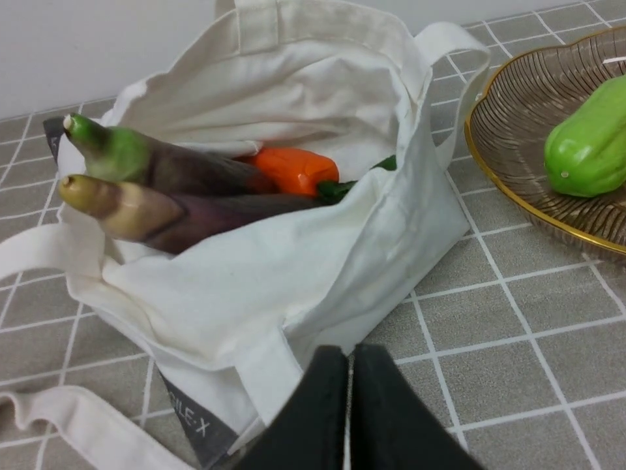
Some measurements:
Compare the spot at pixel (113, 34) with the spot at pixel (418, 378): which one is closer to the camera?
The spot at pixel (418, 378) is closer.
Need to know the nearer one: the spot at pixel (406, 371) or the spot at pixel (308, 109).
The spot at pixel (406, 371), by the look of it.
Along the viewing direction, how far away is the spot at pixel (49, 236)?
Close to 27.9 cm.
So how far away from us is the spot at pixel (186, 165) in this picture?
Depth: 28.5 cm.
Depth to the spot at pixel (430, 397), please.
The spot at pixel (430, 397) sits about 26.6 cm away.
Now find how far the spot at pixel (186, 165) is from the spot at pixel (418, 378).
Around 14.9 cm.
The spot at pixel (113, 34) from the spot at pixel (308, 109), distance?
~23.5 cm
